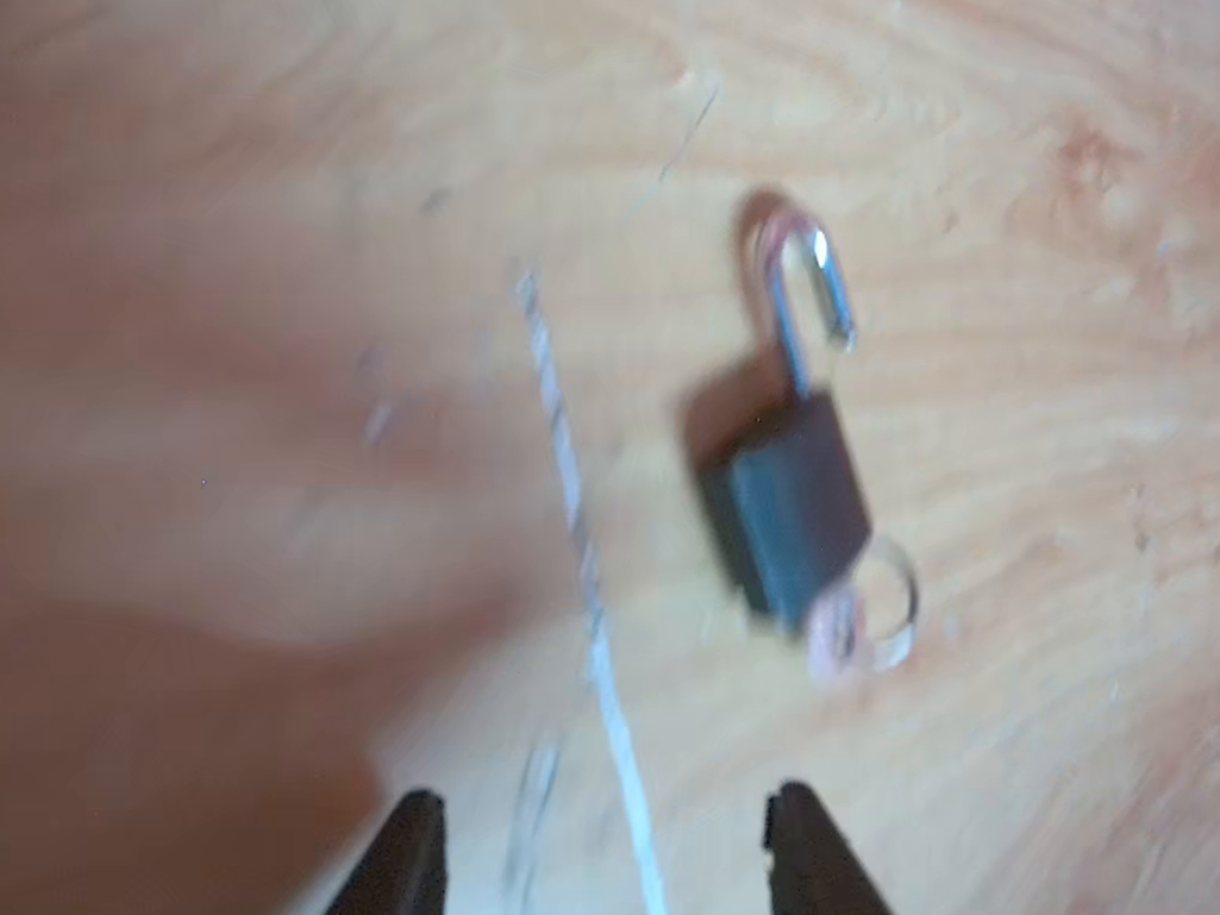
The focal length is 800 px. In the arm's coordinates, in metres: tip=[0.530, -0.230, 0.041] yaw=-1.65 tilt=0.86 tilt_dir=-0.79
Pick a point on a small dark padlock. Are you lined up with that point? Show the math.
Small dark padlock: pixel (788, 501)
Where the gripper would land if it went straight down: (499, 783)
Offset right in the picture ≈ 0.046 m
Offset up in the picture ≈ 0.037 m
Picture right, in the arm's axes = (cos(yaw), sin(yaw)) = (cos(-1.65), sin(-1.65)) = (-0.079, -0.997)
Picture up, in the arm's axes = (-sin(yaw), cos(yaw)) = (0.997, -0.079)
Move = offset right × picture right + offset up × picture up = 0.046 × (-0.079, -0.997) + 0.037 × (0.997, -0.079) = (0.033, -0.049) m
Target = tip + move = (0.530, -0.230) + (0.033, -0.049) = (0.563, -0.279) m
Distance to move = √(0.033² + (-0.049)²) = 0.059 m
Lined up (within 0.02 m)? 0.059 ≥ 0.02, so no
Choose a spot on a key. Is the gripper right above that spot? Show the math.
Key: pixel (875, 605)
Where the gripper would land if it went straight down: (499, 783)
Offset right in the picture ≈ 0.087 m
Offset up in the picture ≈ 0.016 m
Picture right, in the arm's axes = (cos(yaw), sin(yaw)) = (cos(-1.65), sin(-1.65)) = (-0.079, -0.997)
Picture up, in the arm's axes = (-sin(yaw), cos(yaw)) = (0.997, -0.079)
Move = offset right × picture right + offset up × picture up = 0.087 × (-0.079, -0.997) + 0.016 × (0.997, -0.079) = (0.009, -0.088) m
Target = tip + move = (0.530, -0.230) + (0.009, -0.088) = (0.539, -0.318) m
Distance to move = √(0.009² + (-0.088)²) = 0.088 m
Lined up (within 0.02 m)? 0.088 ≥ 0.02, so no
